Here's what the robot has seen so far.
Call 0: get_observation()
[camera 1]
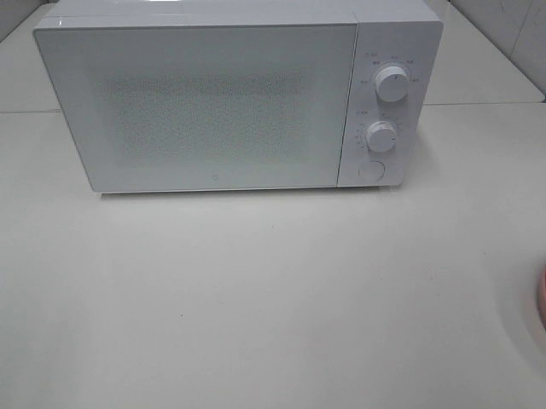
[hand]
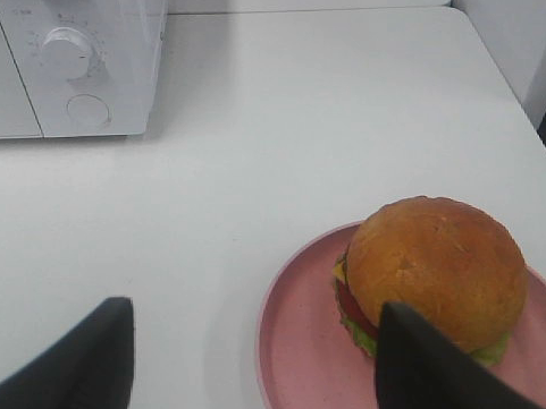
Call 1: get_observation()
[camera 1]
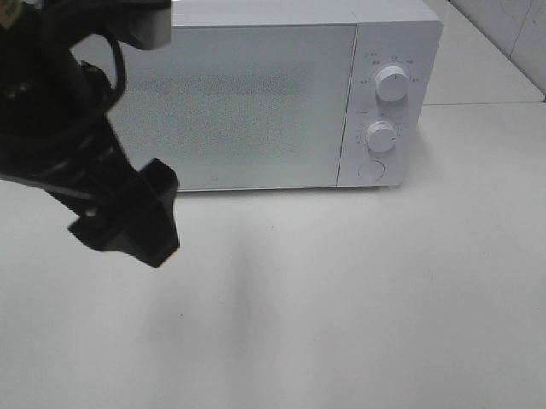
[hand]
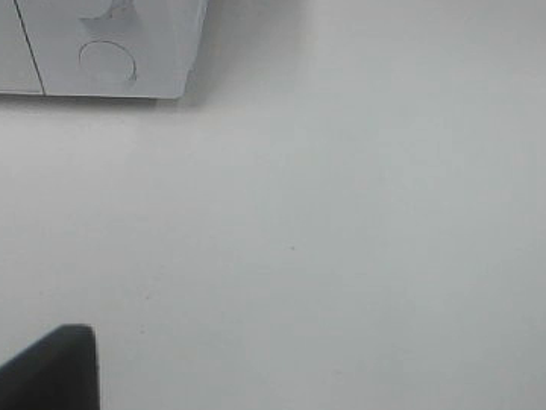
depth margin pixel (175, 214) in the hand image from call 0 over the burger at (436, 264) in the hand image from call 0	6.2 inches
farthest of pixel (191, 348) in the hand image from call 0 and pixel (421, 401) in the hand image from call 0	Pixel (191, 348) in the hand image from call 0
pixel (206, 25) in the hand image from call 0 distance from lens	26.4 inches
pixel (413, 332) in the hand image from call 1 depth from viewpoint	16.0 inches
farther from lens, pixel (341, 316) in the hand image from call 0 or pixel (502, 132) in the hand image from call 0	Pixel (502, 132) in the hand image from call 0
